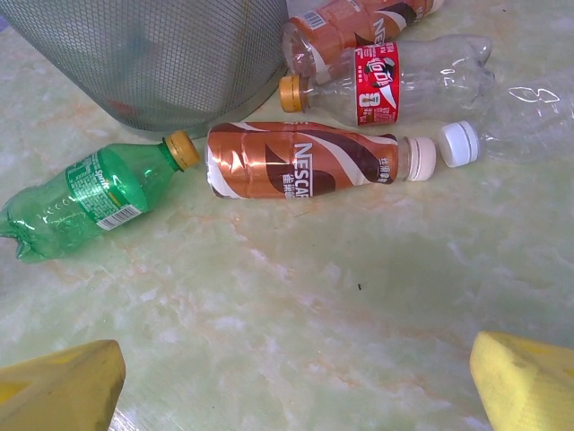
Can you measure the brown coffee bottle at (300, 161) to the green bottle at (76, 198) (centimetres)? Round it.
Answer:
17cm
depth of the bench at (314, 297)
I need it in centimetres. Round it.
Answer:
25cm
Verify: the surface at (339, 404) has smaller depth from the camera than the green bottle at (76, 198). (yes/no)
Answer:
yes
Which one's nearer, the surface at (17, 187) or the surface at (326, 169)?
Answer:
the surface at (326, 169)
